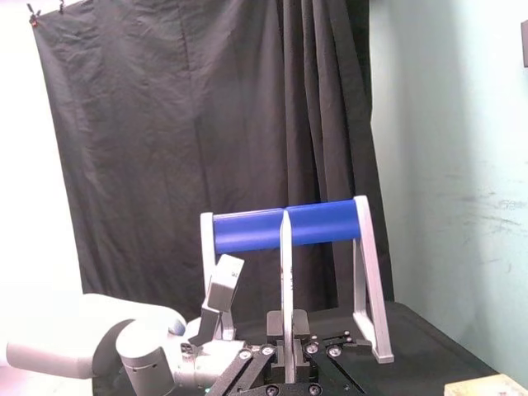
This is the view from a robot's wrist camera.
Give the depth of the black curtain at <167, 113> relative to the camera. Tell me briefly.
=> 52.0 inches, roughly.
